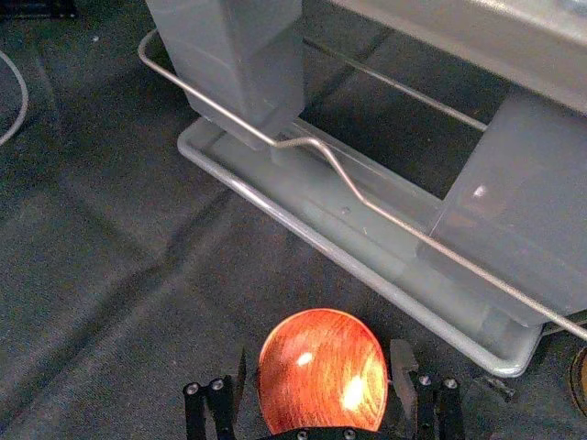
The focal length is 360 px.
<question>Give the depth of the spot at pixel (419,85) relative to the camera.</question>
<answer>approximately 27.4 cm</answer>
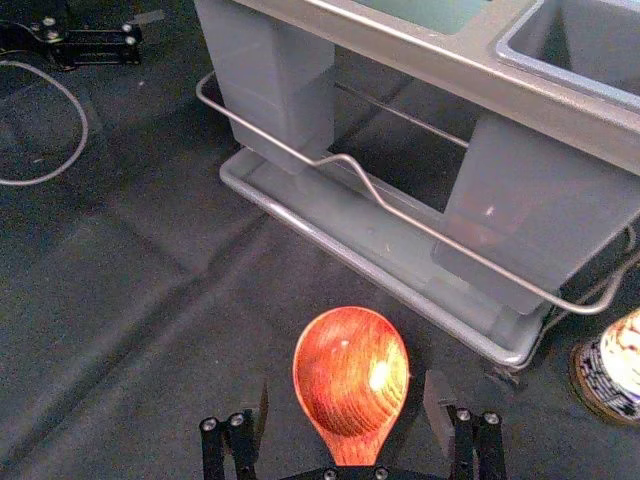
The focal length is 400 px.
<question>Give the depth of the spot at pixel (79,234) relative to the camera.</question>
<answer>approximately 28.2 cm</answer>
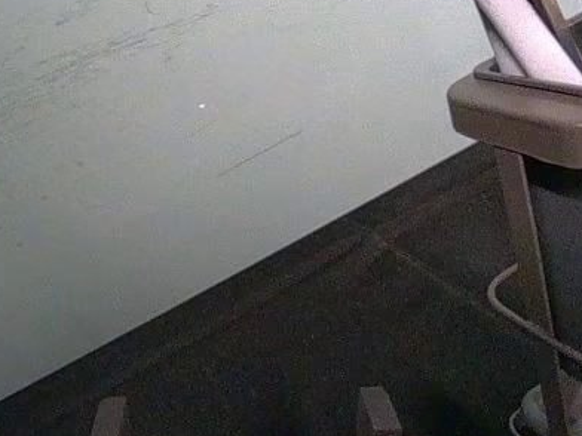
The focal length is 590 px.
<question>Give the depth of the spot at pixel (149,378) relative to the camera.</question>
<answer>approximately 40.1 cm</answer>
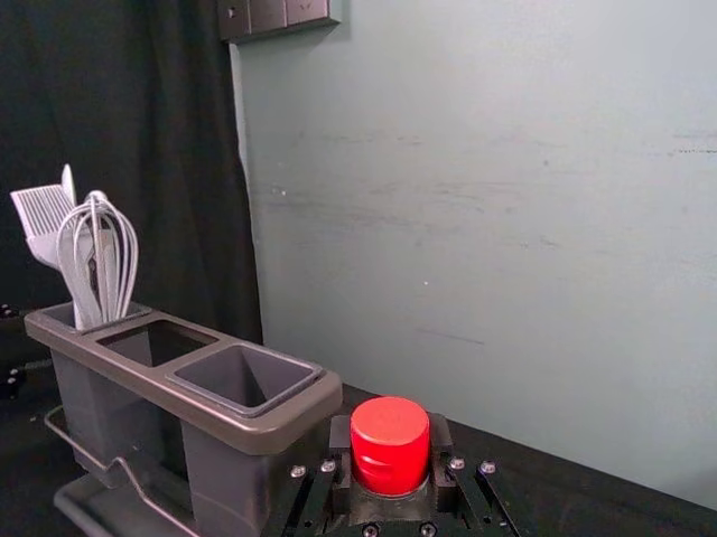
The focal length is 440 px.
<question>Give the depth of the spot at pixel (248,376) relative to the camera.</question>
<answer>approximately 25.4 cm</answer>
